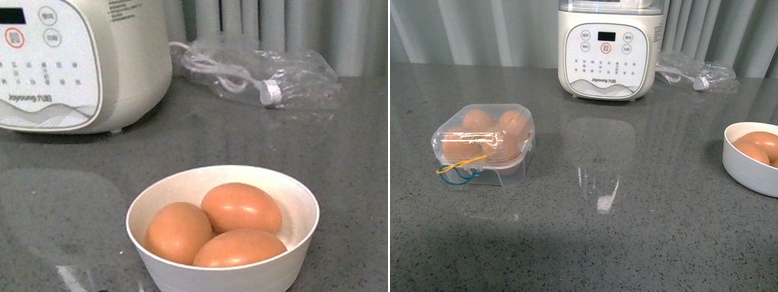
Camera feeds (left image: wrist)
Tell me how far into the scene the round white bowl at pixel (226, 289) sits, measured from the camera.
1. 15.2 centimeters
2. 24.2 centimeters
2
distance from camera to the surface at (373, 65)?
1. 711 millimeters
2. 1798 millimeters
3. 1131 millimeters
1
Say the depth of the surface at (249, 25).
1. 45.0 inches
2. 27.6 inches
2
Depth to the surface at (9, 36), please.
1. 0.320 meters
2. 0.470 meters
2
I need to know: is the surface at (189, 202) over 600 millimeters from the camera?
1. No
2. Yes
1
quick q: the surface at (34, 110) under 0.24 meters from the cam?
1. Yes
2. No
2
